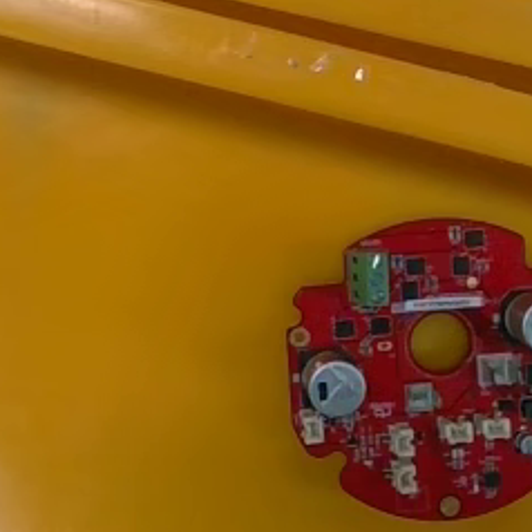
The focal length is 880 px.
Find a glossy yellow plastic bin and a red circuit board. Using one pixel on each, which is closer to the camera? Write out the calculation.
Glossy yellow plastic bin: at (25, 7), depth ≈ 18.8 cm
Red circuit board: at (490, 430), depth ≈ 25.7 cm
Compare the depths: 18.8 < 25.7
Answer: glossy yellow plastic bin
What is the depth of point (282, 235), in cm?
26.3
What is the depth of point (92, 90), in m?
0.255
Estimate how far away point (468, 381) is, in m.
0.262
